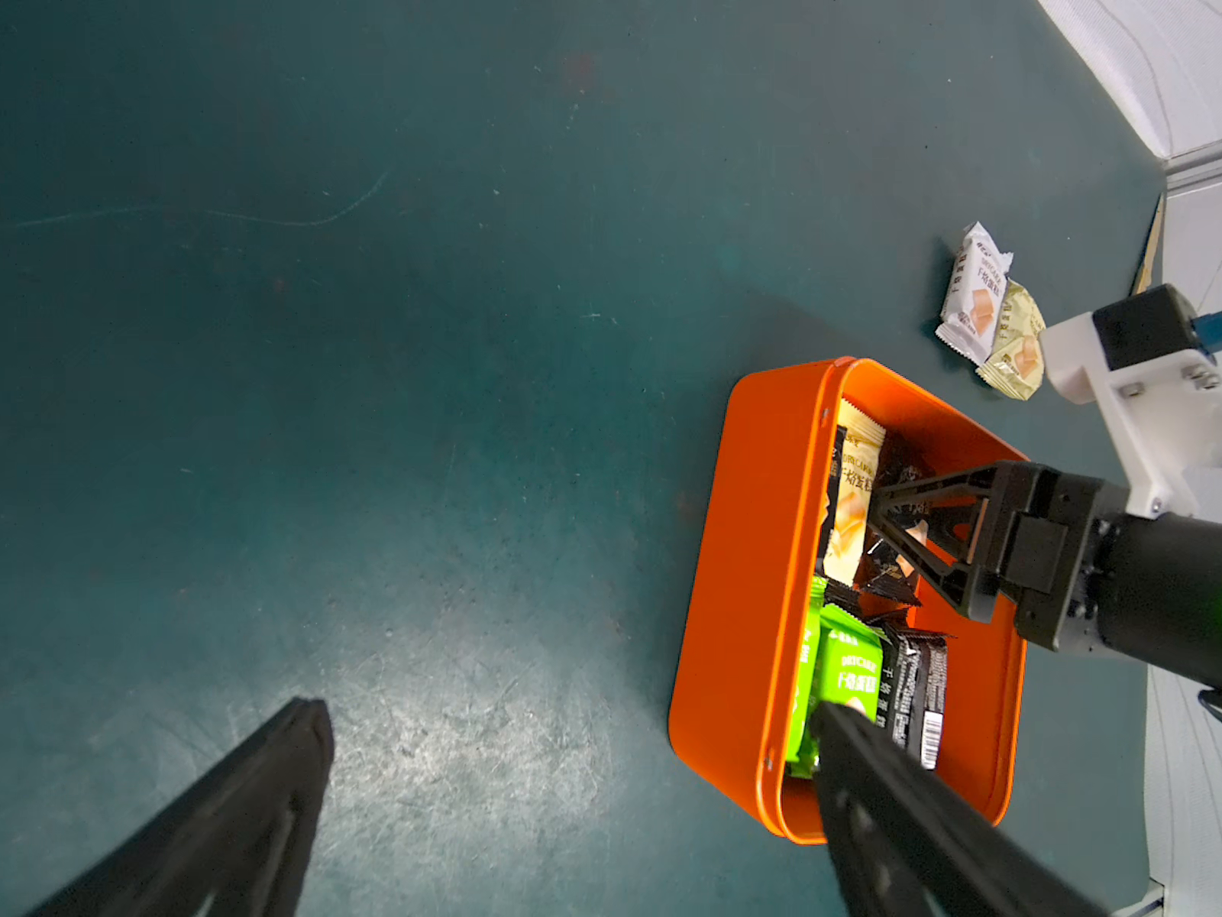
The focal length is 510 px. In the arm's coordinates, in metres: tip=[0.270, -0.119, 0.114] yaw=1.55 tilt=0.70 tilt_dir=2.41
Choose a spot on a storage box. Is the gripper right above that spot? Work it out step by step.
Storage box: pixel (741, 556)
Where the gripper would land: (437, 608)
Error right in the picture ~ 0.121 m
Error up in the picture ~ 0.012 m
Picture right, in the arm's axes = (cos(yaw), sin(yaw)) = (cos(1.55), sin(1.55)) = (0.021, 1.000)
Picture up, in the arm's axes = (-sin(yaw), cos(yaw)) = (-1.000, 0.021)
Move = error right * picture right + error up * picture up = 0.121 * (0.021, 1.000) + 0.012 * (-1.000, 0.021) = (-0.009, 0.121) m
Target = tip + move = (0.270, -0.119) + (-0.009, 0.121) = (0.261, 0.002) m
Length of the move = sqrt((-0.009)**2 + 0.121**2) = 0.121 m
Lined up (within 0.02 m)? 0.121 >= 0.02, so no
